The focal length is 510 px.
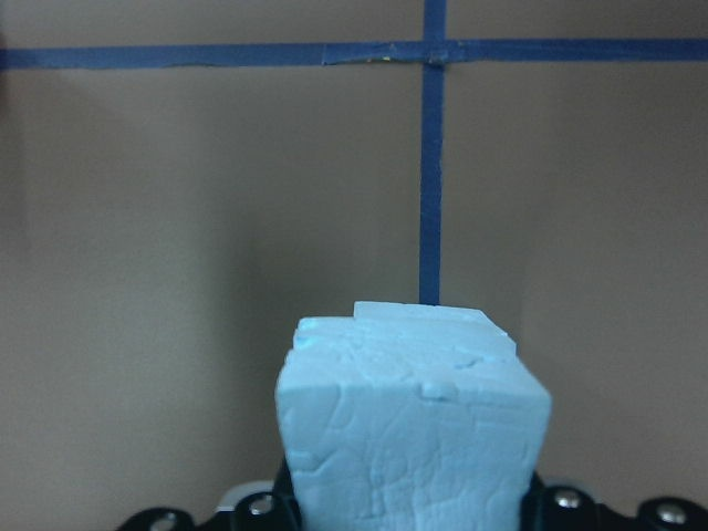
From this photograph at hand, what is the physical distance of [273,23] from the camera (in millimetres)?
230

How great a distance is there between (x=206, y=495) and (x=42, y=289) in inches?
5.12

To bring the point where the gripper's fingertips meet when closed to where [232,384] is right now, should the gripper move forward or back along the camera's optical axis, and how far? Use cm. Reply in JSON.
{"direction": "forward", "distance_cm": 9.3}

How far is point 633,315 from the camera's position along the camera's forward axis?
9.81 inches

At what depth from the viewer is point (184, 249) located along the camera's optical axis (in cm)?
24.4

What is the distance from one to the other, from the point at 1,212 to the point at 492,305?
23.8 centimetres

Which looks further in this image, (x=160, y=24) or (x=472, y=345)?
(x=160, y=24)

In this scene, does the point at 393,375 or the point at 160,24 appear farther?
the point at 160,24

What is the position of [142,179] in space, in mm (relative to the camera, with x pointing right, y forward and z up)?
(-100, 239, 41)

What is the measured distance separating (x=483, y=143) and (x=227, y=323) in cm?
14.9

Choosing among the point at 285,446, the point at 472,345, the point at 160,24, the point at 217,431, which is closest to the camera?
the point at 285,446

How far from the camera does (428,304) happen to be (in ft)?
0.81

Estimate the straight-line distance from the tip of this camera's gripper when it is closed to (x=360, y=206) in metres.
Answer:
0.12

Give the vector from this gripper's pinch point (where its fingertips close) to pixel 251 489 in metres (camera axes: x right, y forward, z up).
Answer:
(-0.066, 0.099, -0.055)

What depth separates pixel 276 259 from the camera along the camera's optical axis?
0.803ft

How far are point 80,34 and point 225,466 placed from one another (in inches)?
8.48

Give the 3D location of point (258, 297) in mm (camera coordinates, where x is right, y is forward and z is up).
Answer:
(-48, 247, -14)

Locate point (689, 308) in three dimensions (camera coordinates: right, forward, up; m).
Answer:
(0.162, 0.249, -0.020)

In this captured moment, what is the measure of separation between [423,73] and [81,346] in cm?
20.9

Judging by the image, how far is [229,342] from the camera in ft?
0.82

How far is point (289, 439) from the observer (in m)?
0.12

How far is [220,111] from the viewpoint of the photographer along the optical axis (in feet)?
0.77

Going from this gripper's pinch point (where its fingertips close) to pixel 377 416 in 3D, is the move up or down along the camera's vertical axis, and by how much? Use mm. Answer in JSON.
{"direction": "up", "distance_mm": 24}

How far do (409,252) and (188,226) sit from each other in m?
0.11

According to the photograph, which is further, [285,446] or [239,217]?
[239,217]

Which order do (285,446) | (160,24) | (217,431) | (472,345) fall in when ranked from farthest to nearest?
(217,431), (160,24), (472,345), (285,446)

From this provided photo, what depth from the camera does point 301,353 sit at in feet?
0.43
